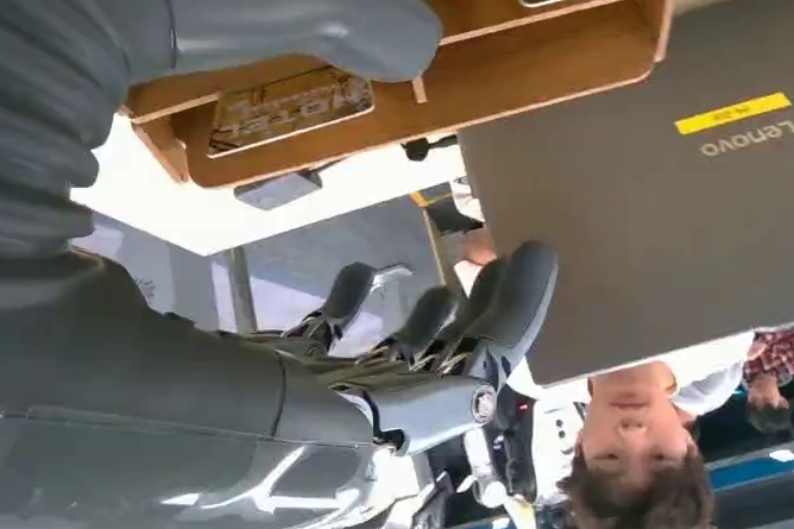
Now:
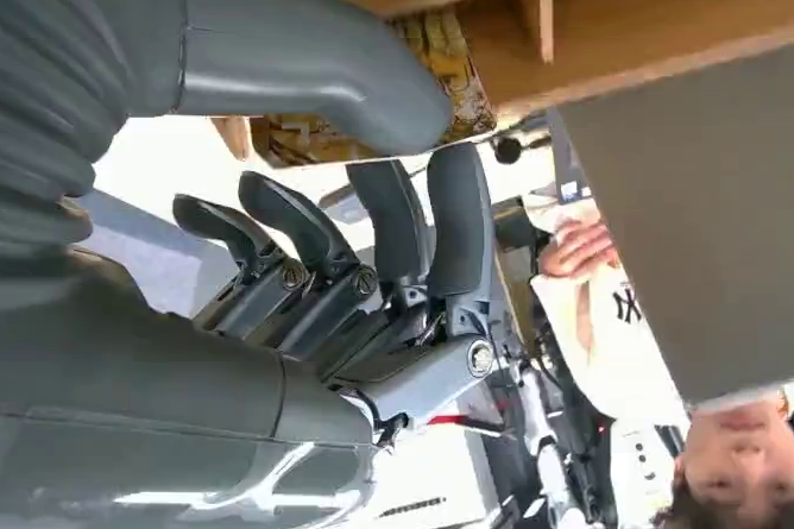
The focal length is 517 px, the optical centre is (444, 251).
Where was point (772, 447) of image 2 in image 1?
[653, 422]
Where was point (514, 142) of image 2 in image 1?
[421, 140]
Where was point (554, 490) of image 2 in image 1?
[478, 464]
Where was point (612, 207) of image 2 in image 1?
[491, 209]
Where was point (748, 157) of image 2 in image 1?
[608, 170]
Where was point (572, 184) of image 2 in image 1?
hidden
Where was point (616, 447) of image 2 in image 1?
[537, 423]
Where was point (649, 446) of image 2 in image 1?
[568, 422]
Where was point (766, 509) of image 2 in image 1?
[644, 477]
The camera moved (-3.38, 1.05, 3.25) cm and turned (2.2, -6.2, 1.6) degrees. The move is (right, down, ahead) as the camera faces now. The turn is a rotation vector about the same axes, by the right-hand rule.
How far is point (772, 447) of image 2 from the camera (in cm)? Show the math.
Match in image 1: (653, 422)
Lens distortion: small
Without the rotation = (653, 422) rotated by (-2.2, 6.2, -1.6) degrees = (730, 447)
Parallax in x = 730 - 772 = -42 px
Pixels from centre = 730 - 444 = 286 px
Depth = (focal length * move right - pixels from centre * move ahead) / parallax = (517 * (-3.38) - 286 * 3.25) / (-42) = (-1747.46 - 929.5) / (-42) = -2676.96 / (-42) = 63.7 cm
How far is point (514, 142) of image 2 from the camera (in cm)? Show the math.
Match in image 1: (421, 140)
Lens distortion: small
Without the rotation = (421, 140) rotated by (-2.2, 6.2, -1.6) degrees = (474, 160)
Parallax in x = 474 - 514 = -40 px
Pixels from centre = 474 - 444 = 30 px
Depth = (focal length * move right - pixels from centre * move ahead) / parallax = (517 * (-3.38) - 30 * 3.25) / (-40) = (-1747.46 - 97.5) / (-40) = -1844.96 / (-40) = 46.1 cm
